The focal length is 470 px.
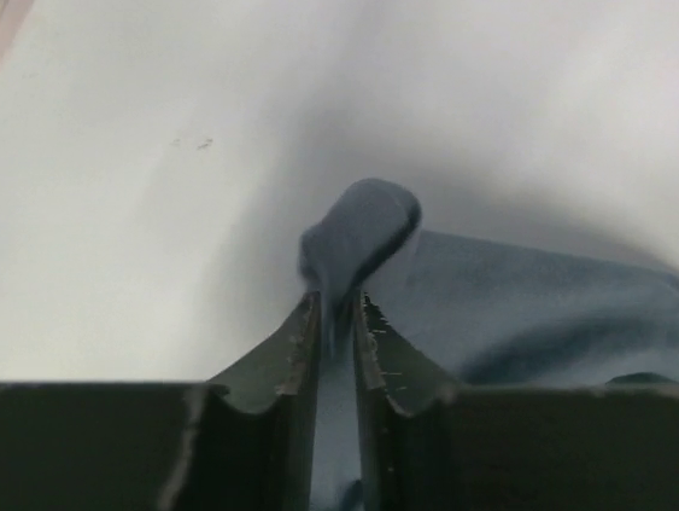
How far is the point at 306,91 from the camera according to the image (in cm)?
22.7

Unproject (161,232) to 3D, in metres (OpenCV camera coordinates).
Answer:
(-0.091, -0.012, 0.240)

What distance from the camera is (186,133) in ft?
0.758

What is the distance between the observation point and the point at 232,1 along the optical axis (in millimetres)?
220

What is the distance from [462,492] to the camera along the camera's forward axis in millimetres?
34

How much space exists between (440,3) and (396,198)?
0.095 m

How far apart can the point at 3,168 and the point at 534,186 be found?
0.877 feet

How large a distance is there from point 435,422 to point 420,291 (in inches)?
7.33

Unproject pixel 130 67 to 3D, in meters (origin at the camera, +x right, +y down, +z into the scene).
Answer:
(-0.101, -0.091, 0.225)

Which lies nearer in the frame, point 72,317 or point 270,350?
point 270,350

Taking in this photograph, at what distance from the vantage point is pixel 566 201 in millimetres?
235

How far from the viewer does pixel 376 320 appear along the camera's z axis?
0.383 ft

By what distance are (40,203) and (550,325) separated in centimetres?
25.8

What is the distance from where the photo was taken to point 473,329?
22.0 cm

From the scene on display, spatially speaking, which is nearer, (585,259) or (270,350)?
(270,350)

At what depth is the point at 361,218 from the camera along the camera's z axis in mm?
224

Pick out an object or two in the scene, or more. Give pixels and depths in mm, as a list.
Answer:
- grey t-shirt (530, 305): 217 mm
